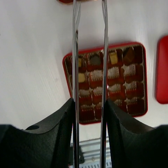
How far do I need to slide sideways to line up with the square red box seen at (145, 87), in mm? 130 mm right
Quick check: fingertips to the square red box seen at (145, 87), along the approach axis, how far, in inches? 4.7 in
